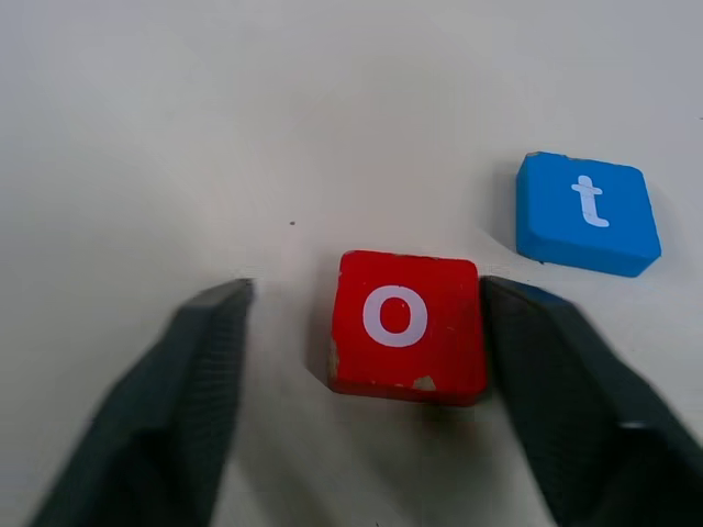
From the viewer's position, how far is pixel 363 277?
3.82 inches

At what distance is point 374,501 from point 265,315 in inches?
1.78

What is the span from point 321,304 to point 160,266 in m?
0.041

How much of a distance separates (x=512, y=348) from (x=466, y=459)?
0.024 m

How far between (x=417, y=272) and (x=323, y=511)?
0.052 m

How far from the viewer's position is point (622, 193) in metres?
0.110

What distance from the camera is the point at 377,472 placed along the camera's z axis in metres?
0.085

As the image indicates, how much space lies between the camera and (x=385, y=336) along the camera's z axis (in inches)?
3.55

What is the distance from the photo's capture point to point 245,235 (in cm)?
11.3

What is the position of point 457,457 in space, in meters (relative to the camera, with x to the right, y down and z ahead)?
(0.023, 0.039, 0.087)

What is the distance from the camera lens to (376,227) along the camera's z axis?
11.5 centimetres

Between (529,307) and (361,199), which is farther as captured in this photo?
(361,199)

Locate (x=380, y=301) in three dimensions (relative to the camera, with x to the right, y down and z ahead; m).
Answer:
(0.008, 0.008, 0.094)

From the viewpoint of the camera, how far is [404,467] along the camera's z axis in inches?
3.39

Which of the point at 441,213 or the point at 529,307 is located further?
the point at 441,213

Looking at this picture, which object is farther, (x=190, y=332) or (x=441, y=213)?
(x=441, y=213)

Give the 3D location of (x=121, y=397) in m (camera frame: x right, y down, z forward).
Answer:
(-0.032, 0.019, 0.062)

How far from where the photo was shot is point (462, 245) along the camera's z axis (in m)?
0.113

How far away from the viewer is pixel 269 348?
0.318ft

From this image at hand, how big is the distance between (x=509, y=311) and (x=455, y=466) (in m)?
0.033
